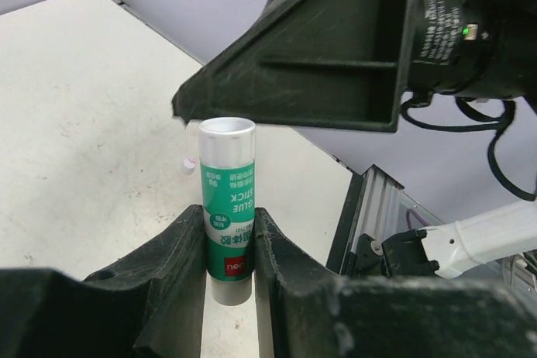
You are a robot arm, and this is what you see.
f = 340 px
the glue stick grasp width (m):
0.018
